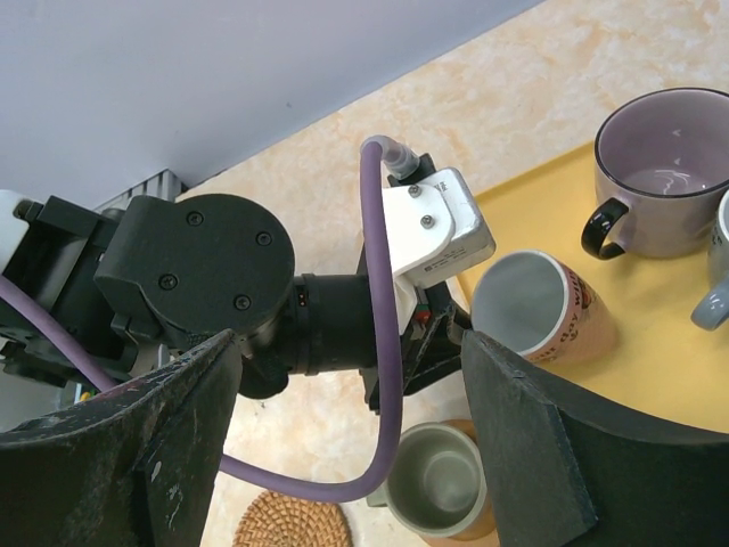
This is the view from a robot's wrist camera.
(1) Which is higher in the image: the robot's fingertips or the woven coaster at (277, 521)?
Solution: The robot's fingertips are higher in the image.
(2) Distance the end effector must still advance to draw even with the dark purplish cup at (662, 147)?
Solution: Roughly 20.0 cm ahead of the tips.
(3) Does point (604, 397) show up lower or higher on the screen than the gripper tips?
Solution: Point (604, 397) is lower in the frame.
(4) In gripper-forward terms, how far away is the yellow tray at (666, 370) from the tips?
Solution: Still 6.3 cm.
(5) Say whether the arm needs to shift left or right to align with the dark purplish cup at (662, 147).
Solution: Confirmed: right.
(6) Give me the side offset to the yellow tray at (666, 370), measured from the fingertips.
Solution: 20.9 cm right, approximately.
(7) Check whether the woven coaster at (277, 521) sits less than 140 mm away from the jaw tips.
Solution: no
